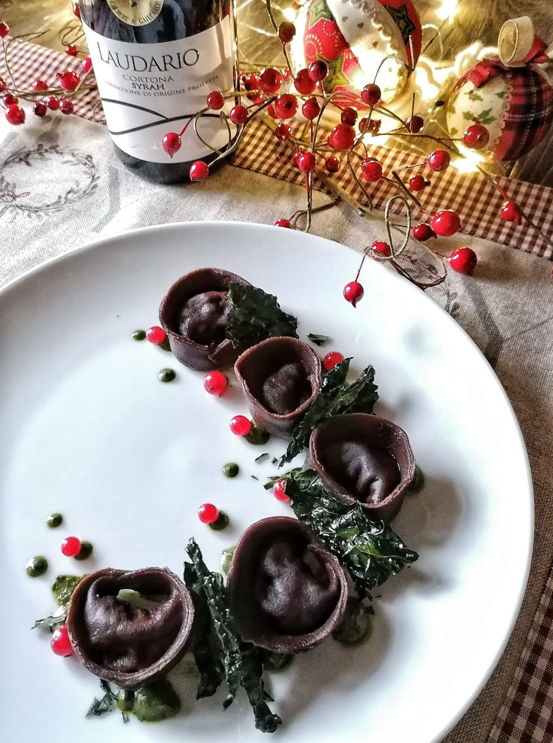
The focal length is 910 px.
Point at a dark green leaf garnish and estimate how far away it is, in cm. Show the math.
Pixel: (223, 643)
Endpoints: (189, 542), (262, 731)
Apparent span = √((262 − 189)² + (731 − 542)²) = 203 px
Physical span ≈ 7.9 cm
Distance from the camera = focal length × physical span ÷ apparent span = 910 × 7.9 ÷ 203 = 35.4 cm
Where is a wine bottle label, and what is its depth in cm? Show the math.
Pixel: (163, 91)
Endpoints: (98, 91), (232, 87)
Apparent span = √((232 − 98)² + (91 − 87)²) = 134 px
Physical span ≈ 7.2 cm
Distance from the camera = focal length × physical span ÷ apparent span = 910 × 7.2 ÷ 134 = 48.9 cm
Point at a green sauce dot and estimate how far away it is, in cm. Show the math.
Pixel: (354, 623)
Endpoints: (346, 644), (361, 602)
Apparent span = √((361 − 346)² + (644 − 602)²) = 45 px
Physical span ≈ 1.8 cm
Distance from the camera = focal length × physical span ÷ apparent span = 910 × 1.8 ÷ 45 = 36.4 cm
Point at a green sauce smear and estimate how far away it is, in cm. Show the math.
Pixel: (151, 702)
Endpoints: (116, 703), (180, 700)
Apparent span = √((180 − 116)² + (703 − 700)²) = 64 px
Physical span ≈ 2.5 cm
Distance from the camera = focal length × physical span ÷ apparent span = 910 × 2.5 ÷ 64 = 35.5 cm
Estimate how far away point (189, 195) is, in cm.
55.9
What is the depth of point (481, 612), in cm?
37.1
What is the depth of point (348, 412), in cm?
41.0
